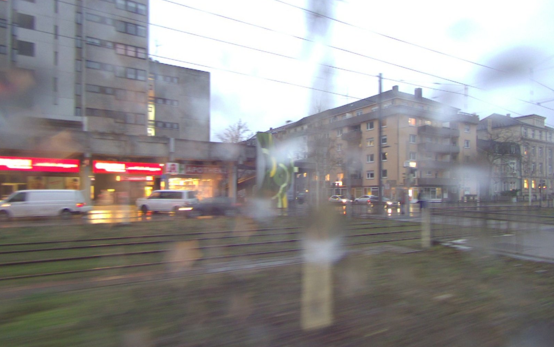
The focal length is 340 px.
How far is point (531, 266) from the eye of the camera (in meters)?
6.26

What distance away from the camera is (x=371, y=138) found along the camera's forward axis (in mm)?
60569

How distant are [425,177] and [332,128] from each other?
2046cm

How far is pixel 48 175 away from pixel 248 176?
26189 millimetres

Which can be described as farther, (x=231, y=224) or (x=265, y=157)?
(x=265, y=157)

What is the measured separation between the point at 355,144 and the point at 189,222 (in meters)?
50.8

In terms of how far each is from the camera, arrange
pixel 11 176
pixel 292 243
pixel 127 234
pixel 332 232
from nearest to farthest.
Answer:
pixel 292 243 → pixel 127 234 → pixel 332 232 → pixel 11 176

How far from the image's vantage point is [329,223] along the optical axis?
14.4m

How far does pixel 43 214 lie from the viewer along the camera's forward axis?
2196 centimetres

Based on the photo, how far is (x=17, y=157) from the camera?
2751 centimetres

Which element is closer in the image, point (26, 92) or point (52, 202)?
point (52, 202)

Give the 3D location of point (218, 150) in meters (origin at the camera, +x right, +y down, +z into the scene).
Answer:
(-6.08, -2.28, 35.28)

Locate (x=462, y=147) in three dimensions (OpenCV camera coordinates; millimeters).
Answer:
(33648, -4481, 62458)

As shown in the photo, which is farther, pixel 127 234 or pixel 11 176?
pixel 11 176

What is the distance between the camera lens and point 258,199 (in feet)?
124

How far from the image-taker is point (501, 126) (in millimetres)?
79323

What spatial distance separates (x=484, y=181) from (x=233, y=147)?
189 feet

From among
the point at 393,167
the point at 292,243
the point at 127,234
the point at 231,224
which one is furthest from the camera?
the point at 393,167

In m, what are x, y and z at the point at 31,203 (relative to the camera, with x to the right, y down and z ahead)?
(-15.99, 1.90, 21.70)

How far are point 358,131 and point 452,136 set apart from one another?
1695 centimetres

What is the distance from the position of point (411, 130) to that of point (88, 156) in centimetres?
4808

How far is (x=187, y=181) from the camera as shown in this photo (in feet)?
155

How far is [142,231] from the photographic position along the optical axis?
11.3 meters
